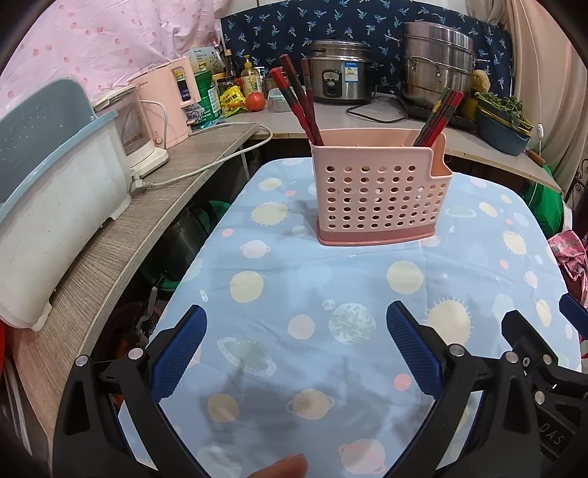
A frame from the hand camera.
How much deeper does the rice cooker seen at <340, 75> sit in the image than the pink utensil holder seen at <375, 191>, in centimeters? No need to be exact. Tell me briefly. Roughly 38 cm farther from the camera.
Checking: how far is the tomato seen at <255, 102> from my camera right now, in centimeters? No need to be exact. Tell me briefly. 72 cm.
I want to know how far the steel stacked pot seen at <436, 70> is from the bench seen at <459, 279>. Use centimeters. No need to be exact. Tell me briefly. Somewhere around 65 cm.
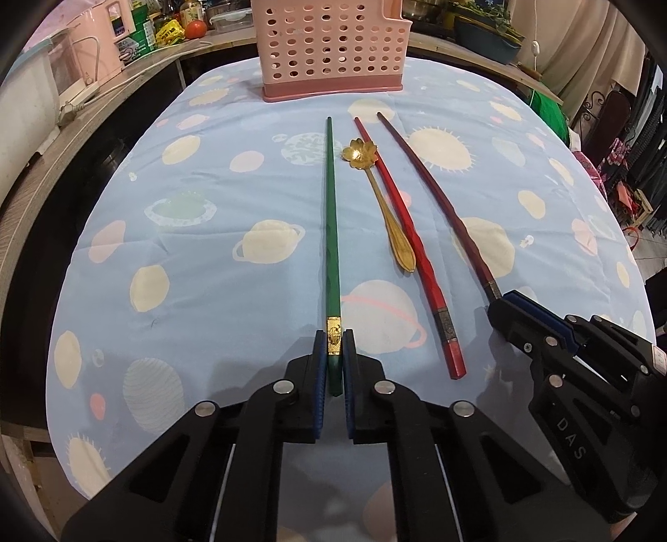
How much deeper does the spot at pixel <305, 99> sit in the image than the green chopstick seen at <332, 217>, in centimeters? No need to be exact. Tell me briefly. Roughly 8 cm farther from the camera.
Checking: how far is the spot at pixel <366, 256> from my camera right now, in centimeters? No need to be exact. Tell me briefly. 15 cm.
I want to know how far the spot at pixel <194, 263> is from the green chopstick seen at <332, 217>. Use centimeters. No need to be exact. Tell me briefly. Somewhere around 9 cm.
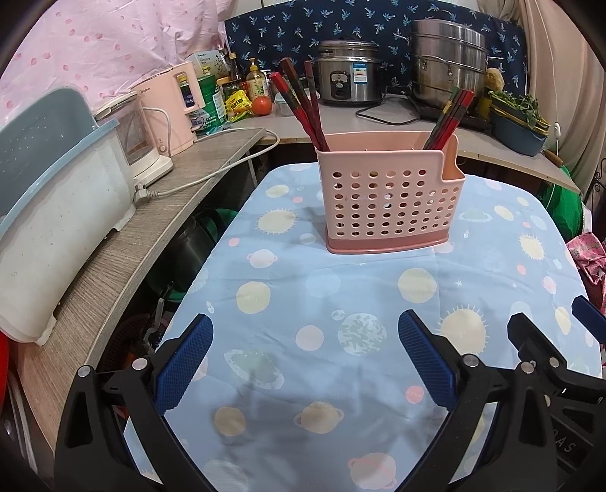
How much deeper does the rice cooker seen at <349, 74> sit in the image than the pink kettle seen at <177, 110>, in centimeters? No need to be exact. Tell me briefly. Roughly 14 cm farther from the camera.
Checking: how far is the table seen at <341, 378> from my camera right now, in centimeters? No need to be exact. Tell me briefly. 20 cm.
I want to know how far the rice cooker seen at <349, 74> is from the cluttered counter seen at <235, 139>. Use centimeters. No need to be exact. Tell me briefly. Somewhere around 46 cm.
